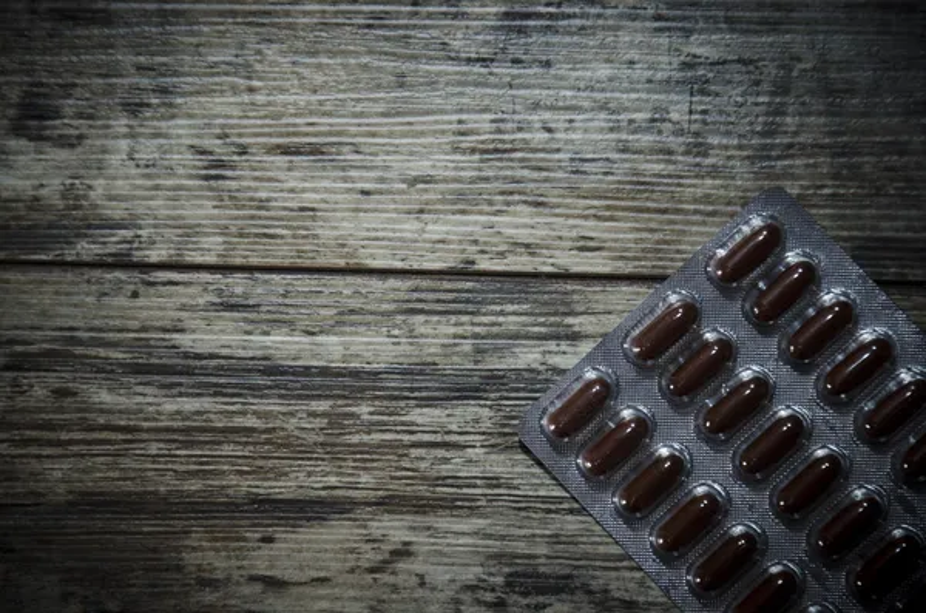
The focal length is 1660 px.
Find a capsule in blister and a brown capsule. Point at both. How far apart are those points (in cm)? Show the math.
Capsule in blister: pixel (848, 524), depth ≈ 35.5 cm
Brown capsule: pixel (820, 331), depth ≈ 35.4 cm
Difference across the image ≈ 4.2 cm
Depth difference = 35.5 - 35.4 = 0.1 cm
Distance = √(difference across the image² + depth difference²) = √(4.2² + 0.1²) = 4.2 cm
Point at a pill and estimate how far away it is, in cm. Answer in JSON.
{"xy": [888, 567], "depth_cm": 35.5}
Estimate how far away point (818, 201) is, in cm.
36.0
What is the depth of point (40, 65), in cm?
36.2
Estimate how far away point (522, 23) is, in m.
0.361
